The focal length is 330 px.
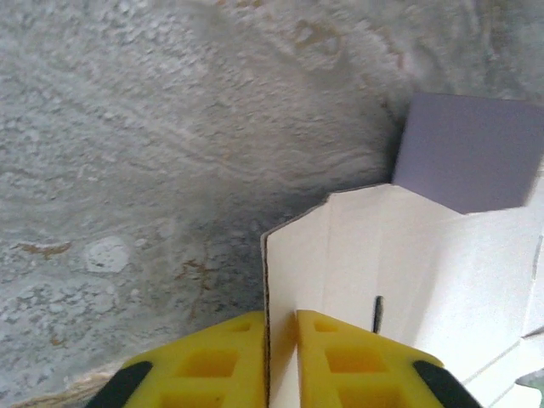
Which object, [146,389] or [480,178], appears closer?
[146,389]

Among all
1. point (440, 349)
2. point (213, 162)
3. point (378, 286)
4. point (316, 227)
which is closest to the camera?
point (213, 162)

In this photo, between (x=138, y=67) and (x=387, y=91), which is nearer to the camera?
(x=138, y=67)

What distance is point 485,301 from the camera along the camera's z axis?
0.713 feet

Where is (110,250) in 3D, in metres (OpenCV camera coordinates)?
(-0.044, 0.012, 0.088)

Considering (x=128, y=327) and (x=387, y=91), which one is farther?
(x=387, y=91)

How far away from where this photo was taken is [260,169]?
0.109 meters

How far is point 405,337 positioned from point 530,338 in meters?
0.194

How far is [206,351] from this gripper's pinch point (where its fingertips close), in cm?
2.8

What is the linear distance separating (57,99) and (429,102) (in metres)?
0.122

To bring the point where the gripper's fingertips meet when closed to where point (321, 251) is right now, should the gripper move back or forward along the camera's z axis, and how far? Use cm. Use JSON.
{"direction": "forward", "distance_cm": 3.1}

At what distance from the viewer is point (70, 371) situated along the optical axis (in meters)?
0.087

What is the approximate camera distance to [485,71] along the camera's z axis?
0.177 m

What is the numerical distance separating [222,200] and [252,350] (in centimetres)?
4.9

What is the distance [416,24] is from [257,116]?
89 mm

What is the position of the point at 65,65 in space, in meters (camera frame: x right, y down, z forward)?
(-0.048, -0.032, 0.076)

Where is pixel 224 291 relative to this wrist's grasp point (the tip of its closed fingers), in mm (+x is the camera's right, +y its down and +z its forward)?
(-18, -6, 17)

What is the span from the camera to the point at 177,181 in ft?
0.311

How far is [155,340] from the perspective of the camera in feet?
0.324

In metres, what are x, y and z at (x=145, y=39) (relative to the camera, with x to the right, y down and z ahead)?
(-0.033, -0.042, 0.084)

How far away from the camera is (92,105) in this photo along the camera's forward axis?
0.080 metres

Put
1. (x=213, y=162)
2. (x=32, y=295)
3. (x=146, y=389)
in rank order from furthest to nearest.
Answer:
(x=213, y=162) → (x=32, y=295) → (x=146, y=389)

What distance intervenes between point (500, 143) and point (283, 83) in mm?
72

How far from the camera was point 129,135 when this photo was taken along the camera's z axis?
8.6 cm

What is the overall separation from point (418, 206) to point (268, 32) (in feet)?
0.339

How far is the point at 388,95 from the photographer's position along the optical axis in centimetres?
13.8

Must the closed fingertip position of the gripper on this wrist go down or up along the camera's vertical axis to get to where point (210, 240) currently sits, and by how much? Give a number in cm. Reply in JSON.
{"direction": "up", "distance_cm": 2.4}
